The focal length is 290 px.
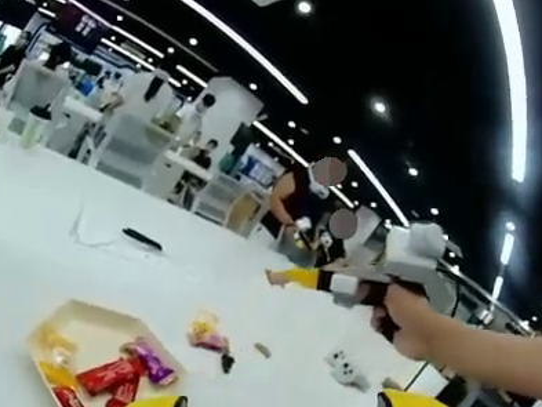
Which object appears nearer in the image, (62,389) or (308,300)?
(62,389)

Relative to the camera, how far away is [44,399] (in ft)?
0.596

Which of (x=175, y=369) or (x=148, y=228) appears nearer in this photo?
(x=175, y=369)

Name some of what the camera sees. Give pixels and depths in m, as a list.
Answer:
- pale hexagonal tray (61, 323): 0.285 m

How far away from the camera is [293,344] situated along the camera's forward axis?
68.7 centimetres

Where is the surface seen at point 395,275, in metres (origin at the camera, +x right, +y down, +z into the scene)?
(0.144, 0.079, 0.310)

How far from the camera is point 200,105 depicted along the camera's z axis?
424.7cm

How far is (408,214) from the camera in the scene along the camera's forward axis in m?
5.340

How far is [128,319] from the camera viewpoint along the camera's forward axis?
367 millimetres

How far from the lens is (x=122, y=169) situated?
1833 millimetres

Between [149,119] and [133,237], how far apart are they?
1.906 m

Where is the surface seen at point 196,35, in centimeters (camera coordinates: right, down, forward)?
(-136.0, -320.9, 470.5)

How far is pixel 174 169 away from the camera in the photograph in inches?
115.62

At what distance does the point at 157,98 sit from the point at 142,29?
405.3 cm

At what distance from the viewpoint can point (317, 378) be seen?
58.4 centimetres

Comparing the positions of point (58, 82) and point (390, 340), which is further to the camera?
point (58, 82)

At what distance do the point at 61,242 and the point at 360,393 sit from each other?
2.611 ft

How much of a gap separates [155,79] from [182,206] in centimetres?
148.6
